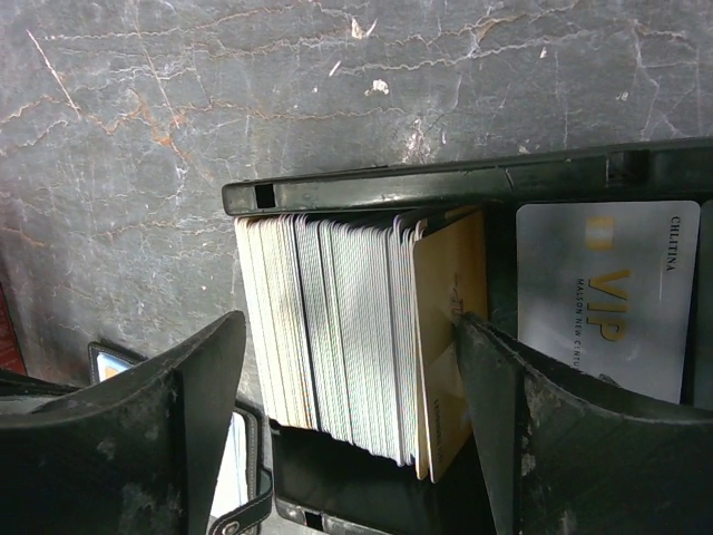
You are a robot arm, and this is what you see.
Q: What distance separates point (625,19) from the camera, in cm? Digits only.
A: 14.0
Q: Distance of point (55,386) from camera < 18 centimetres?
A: No.
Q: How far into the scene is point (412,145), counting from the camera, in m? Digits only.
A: 0.182
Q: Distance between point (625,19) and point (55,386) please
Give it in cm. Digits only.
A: 40.3
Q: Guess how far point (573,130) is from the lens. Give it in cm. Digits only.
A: 15.4
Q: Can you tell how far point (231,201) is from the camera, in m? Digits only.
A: 0.133
